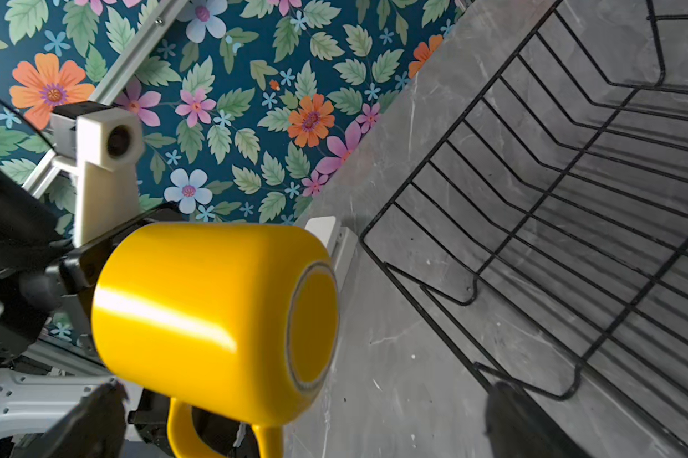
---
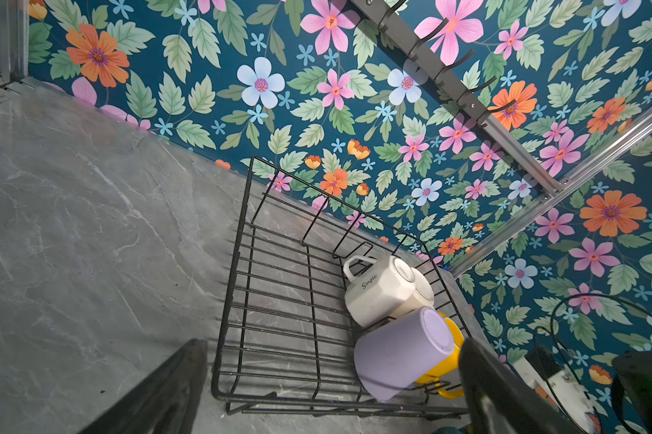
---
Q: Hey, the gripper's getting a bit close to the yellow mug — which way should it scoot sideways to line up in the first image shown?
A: Left.
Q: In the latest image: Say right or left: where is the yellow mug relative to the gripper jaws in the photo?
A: Right.
